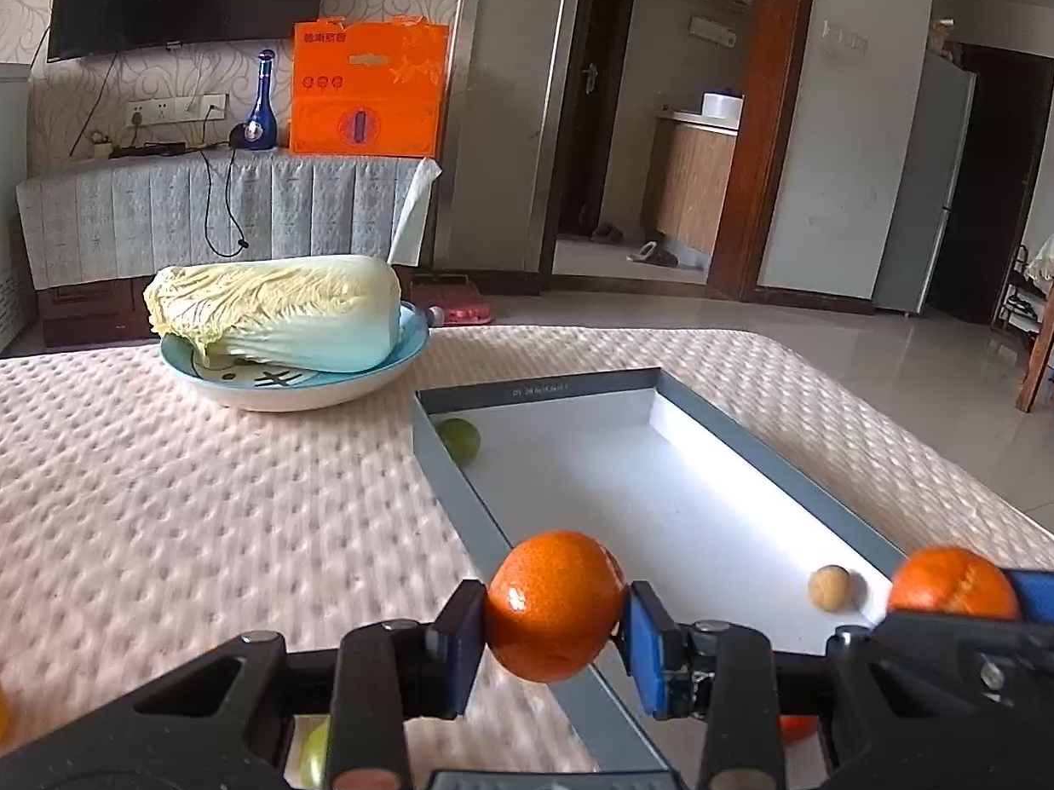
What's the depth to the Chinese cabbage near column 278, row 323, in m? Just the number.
0.401

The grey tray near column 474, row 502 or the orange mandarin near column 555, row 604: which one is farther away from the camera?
grey tray

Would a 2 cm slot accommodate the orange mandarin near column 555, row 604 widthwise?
No

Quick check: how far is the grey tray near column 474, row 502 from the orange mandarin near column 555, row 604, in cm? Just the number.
14.6

